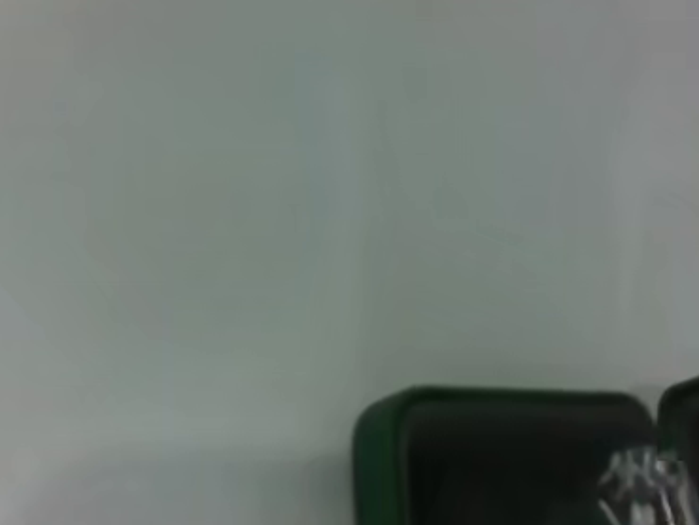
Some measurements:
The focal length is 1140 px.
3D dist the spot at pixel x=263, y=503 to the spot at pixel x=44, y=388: 4.4 cm
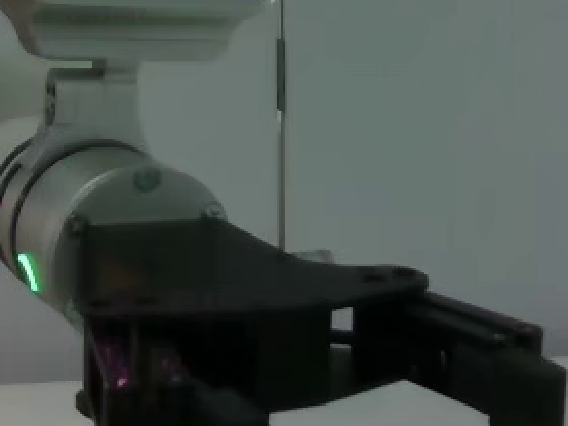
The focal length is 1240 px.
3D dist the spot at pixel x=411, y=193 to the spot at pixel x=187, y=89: 15.3 cm
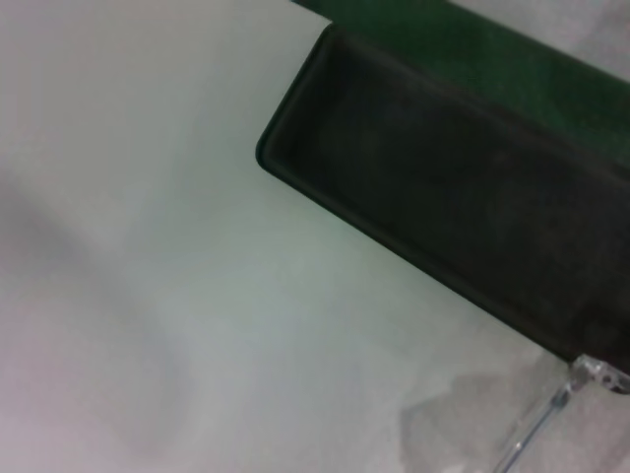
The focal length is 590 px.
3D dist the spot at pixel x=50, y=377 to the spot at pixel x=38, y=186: 9.0 cm
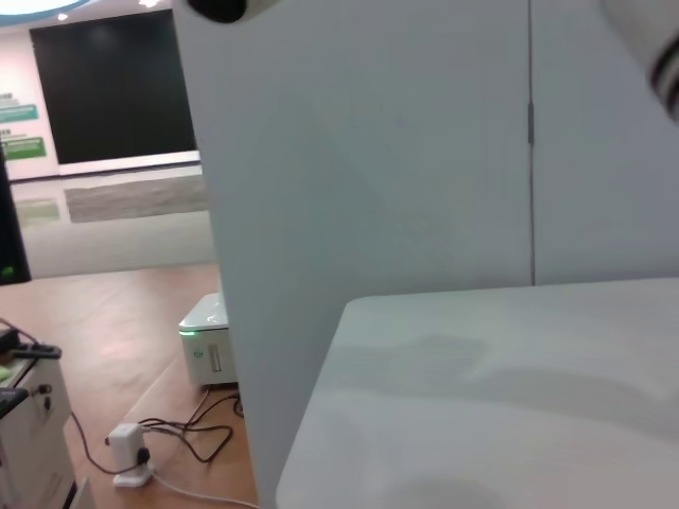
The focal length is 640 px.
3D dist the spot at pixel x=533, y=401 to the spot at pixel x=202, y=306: 200.2 cm
